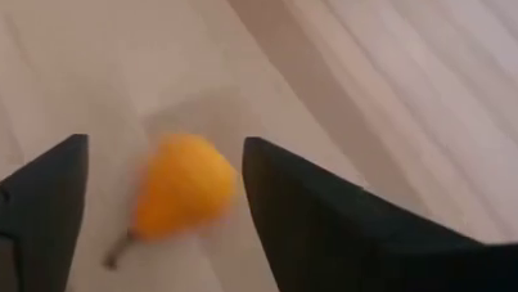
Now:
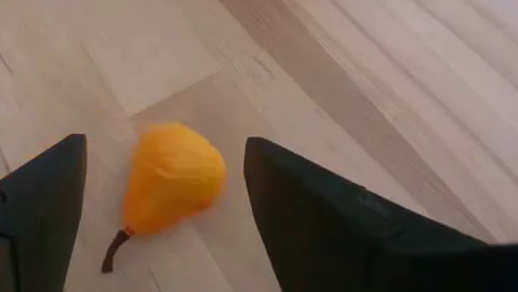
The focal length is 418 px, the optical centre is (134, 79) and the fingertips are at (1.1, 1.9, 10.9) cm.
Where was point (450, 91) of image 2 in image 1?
[440, 123]
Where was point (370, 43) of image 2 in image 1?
[373, 68]
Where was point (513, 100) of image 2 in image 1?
[496, 138]
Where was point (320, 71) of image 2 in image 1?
[324, 90]
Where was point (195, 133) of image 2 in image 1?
[204, 141]
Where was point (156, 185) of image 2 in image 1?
[163, 191]
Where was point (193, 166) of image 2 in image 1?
[200, 175]
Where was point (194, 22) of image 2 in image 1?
[210, 31]
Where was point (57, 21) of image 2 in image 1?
[79, 21]
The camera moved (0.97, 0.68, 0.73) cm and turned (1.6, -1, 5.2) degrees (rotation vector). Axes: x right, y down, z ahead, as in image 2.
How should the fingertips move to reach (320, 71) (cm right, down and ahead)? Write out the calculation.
Same point in image 1: (324, 90)
Lens distortion: small
Corrected for the turn = (324, 90) rotated by (-1.6, 1, -5.2) degrees = (334, 84)
Parallax in x = 334 - 320 = 14 px
Pixels from centre = 334 - 134 = 200 px
Depth = (focal length · move right - pixels from centre · move ahead) / parallax = (418 · 0.97 - 200 · 0.73) / 14 = (405.46 - 146) / 14 = 259.46 / 14 = 18.5 cm
Right of the camera = (x - centre x) · depth / focal length = (320 - 134) · 18.5 / 418 = 8.2 cm
Down from the camera = (y - centre y) · depth / focal length = (71 - 79) · 18.5 / 418 = -0.4 cm
From the fingertips = (right, down, depth) - fingertips = (8.2, -0.4, 18.5) - (1.1, 1.9, 10.9) = (7.1, -2.3, 7.6) cm
Would closing now pinch that exact spot? no
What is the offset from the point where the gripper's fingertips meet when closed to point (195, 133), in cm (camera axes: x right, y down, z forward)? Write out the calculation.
Same point in image 1: (204, 141)
Lens distortion: small
Corrected for the turn = (204, 141) rotated by (-1.6, 1, -5.2) degrees = (218, 146)
Parallax in x = 218 - 195 = 23 px
Pixels from centre = 218 - 134 = 84 px
Depth = (focal length · move right - pixels from centre · move ahead) / parallax = (418 · 0.97 - 84 · 0.73) / 23 = (405.46 - 61.32) / 23 = 344.14 / 23 = 15.0 cm
Right of the camera = (x - centre x) · depth / focal length = (195 - 134) · 15.0 / 418 = 2.2 cm
Down from the camera = (y - centre y) · depth / focal length = (133 - 79) · 15.0 / 418 = 1.9 cm
From the fingertips = (right, down, depth) - fingertips = (2.2, 1.9, 15.0) - (1.1, 1.9, 10.9) = (1.1, 0.0, 4.1) cm
Would closing now pinch that exact spot? no
